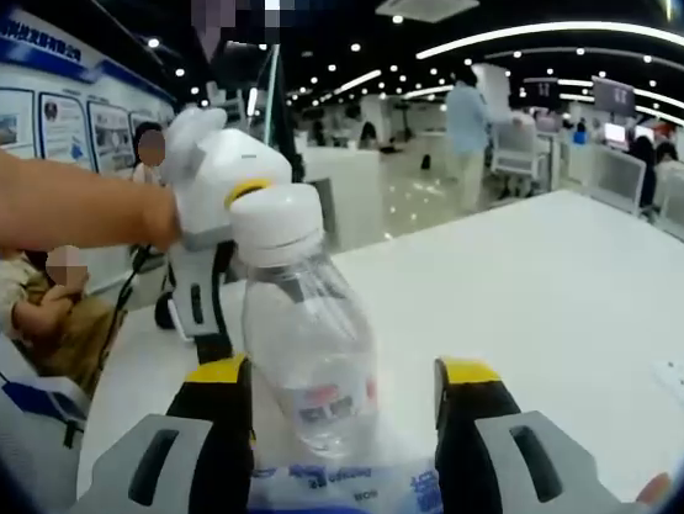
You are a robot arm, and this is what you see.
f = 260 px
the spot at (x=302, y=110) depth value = 14.1ft.
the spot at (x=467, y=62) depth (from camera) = 11.4ft.
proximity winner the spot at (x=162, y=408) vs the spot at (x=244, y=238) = The spot at (x=244, y=238).
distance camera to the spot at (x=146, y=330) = 0.9ft.
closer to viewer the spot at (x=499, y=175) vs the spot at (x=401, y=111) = The spot at (x=499, y=175).
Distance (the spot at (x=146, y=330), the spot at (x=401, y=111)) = 17.1ft.
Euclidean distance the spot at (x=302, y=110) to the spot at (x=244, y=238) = 16.6ft.
